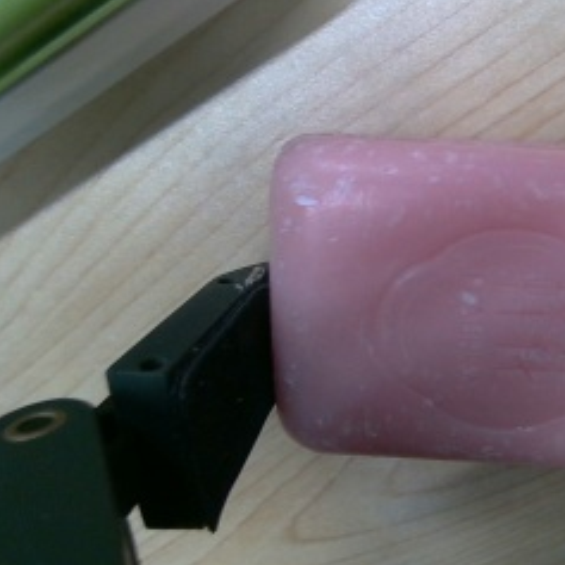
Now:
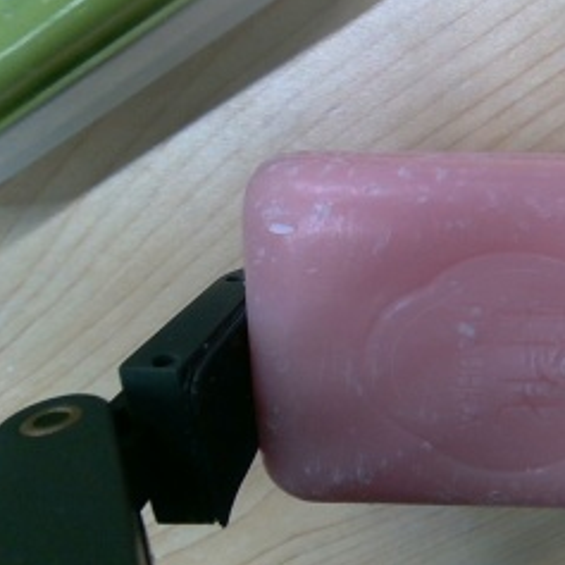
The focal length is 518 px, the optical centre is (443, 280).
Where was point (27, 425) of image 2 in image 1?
on the gripper
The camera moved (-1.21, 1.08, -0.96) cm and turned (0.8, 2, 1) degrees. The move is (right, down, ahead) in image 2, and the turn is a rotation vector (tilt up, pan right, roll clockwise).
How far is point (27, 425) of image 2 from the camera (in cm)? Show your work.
In image 1: it moves with the camera, so can't triangulate
Estimated depth ≈ 6.1 cm
